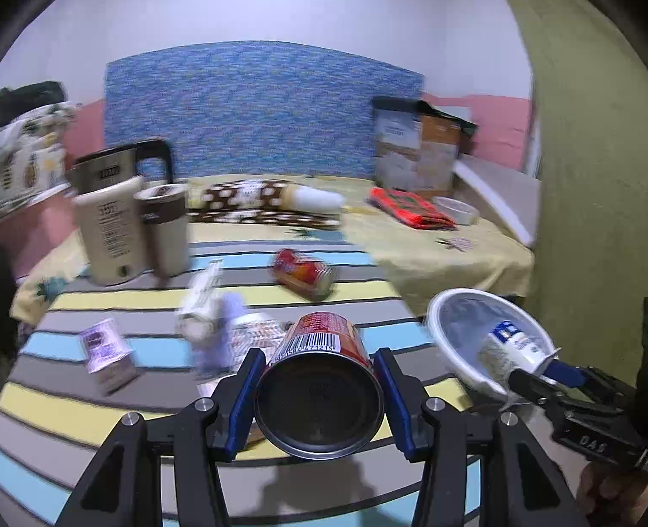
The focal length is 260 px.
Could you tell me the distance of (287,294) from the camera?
1.185 feet

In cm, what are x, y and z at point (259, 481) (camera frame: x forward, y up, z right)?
(14.1, -16.1, -4.8)

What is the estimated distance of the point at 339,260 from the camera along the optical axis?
46.5 centimetres

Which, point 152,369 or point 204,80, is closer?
point 152,369

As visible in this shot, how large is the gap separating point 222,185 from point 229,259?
0.474 meters

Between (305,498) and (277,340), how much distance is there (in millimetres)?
134

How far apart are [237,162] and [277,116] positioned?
1.120 feet

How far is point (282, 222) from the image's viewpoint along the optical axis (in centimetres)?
79.5

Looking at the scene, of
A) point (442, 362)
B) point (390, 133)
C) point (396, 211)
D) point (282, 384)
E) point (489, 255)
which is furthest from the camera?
point (390, 133)

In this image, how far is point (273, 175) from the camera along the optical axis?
4.590ft

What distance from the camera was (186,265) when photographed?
386 millimetres

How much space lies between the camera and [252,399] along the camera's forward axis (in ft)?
0.284

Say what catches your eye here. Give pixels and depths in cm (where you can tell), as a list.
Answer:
- white round trash bin (440, 323)
- striped table (90, 417)
- red metal drink can (320, 387): 9.3 cm

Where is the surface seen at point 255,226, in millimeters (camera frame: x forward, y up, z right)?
(768, 112, -206)

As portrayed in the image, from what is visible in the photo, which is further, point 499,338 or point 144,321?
point 144,321

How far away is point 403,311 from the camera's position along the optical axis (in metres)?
0.354

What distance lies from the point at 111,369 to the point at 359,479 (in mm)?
242

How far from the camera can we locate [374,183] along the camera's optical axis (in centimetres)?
152.3
